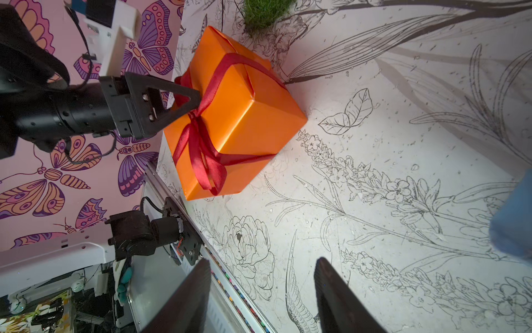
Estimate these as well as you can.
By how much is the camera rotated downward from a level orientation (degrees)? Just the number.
50
